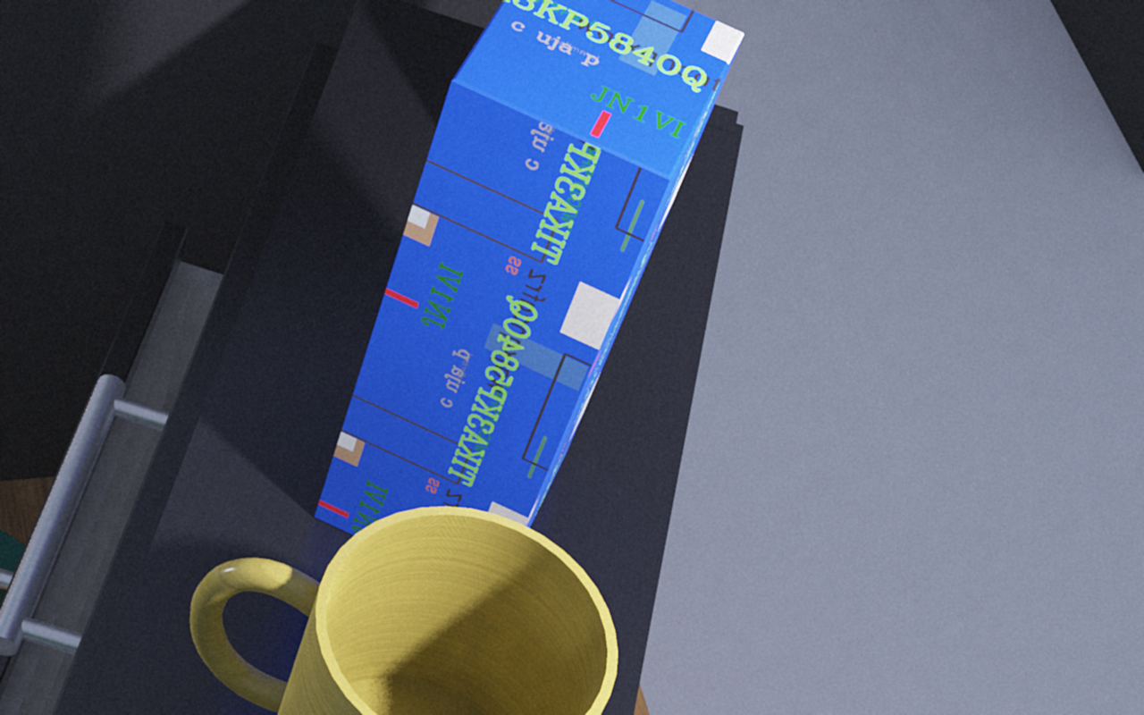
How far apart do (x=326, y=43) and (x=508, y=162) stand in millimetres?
455

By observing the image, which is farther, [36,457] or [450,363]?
[36,457]

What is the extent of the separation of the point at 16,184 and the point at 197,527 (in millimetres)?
378

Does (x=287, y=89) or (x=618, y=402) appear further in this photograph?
(x=287, y=89)

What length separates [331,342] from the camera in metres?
0.909

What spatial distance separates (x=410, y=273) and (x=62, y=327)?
1.754ft

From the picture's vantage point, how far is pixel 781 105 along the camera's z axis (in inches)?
113.39

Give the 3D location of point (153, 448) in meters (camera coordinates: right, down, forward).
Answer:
(-0.202, 0.044, 1.187)

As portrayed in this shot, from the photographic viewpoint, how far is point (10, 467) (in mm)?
1327

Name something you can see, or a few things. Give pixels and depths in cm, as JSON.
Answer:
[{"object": "mug", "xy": [426, 624], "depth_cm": 79.2}]

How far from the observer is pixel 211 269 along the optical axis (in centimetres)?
125.2

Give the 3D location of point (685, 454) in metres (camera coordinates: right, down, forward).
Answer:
(0.115, 0.098, 2.479)

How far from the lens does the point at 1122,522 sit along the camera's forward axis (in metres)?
2.581

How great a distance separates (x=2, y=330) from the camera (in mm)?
1239

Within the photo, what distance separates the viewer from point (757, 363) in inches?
102.01

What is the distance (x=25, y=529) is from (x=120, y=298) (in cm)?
15.5

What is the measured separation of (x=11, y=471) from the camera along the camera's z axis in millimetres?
1330

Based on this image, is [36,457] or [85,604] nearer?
[85,604]
